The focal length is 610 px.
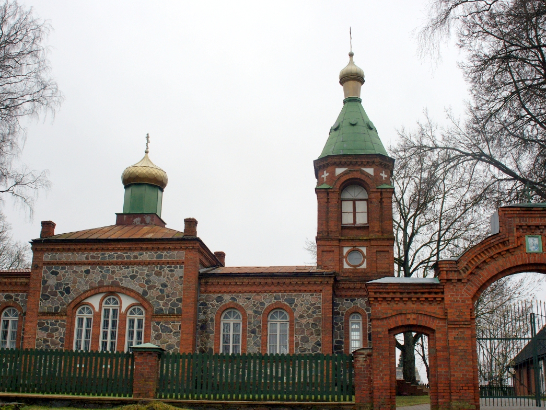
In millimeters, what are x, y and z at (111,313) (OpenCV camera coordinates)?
(-5501, 3694, 20529)

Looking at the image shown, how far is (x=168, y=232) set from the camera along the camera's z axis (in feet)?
71.3

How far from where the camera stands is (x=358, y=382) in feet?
46.5

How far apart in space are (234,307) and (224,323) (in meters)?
0.66

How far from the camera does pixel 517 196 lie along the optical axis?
15.3 meters

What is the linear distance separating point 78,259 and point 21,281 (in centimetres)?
258

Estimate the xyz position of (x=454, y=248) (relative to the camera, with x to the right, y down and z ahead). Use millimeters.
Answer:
(7749, 1860, 25998)

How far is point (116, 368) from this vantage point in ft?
50.4

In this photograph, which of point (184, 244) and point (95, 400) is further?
point (184, 244)

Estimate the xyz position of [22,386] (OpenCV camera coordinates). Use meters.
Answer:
(-6.50, 4.71, 15.58)

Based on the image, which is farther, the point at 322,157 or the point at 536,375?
the point at 322,157

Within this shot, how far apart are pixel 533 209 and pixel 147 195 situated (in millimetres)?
15309

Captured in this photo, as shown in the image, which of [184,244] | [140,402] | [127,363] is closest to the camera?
[140,402]

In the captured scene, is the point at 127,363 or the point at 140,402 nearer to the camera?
the point at 140,402

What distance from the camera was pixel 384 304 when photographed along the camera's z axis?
1425cm

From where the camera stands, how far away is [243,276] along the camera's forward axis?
20.9 m

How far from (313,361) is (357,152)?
10.3m

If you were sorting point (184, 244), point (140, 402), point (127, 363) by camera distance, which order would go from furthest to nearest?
point (184, 244)
point (127, 363)
point (140, 402)

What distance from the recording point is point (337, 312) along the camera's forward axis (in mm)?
20833

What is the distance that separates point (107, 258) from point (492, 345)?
14.2 meters

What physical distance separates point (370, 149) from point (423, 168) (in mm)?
7671

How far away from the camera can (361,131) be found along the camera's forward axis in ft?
78.6

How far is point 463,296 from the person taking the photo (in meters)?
14.0
